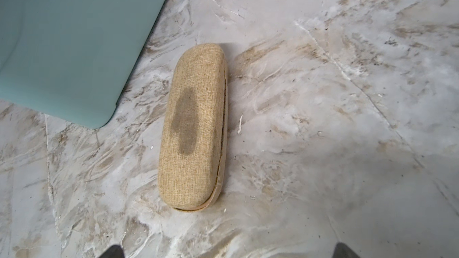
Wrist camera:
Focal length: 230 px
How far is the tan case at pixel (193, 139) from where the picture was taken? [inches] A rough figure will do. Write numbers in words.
eight inches
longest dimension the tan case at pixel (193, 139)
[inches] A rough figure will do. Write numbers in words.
six inches
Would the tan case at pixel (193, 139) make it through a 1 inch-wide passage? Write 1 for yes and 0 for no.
0
